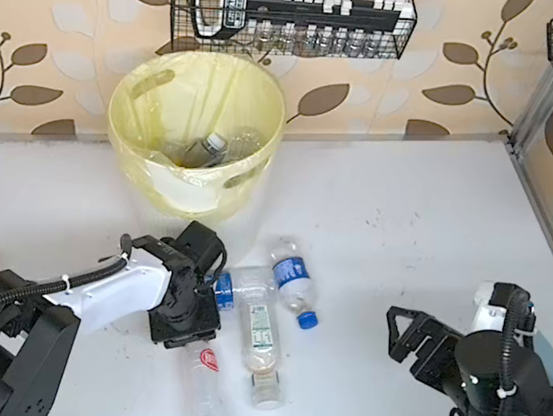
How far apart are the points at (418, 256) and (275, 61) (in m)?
0.445
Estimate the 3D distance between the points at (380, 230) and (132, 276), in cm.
61.3
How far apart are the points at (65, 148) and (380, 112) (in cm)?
66.1
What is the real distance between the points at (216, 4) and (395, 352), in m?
0.540
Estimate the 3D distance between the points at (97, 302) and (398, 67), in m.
0.823
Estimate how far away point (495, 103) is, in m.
1.193
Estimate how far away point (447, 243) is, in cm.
105.8
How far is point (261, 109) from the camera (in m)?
0.942
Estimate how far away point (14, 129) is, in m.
1.260
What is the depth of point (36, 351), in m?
0.487
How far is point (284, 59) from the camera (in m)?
1.122
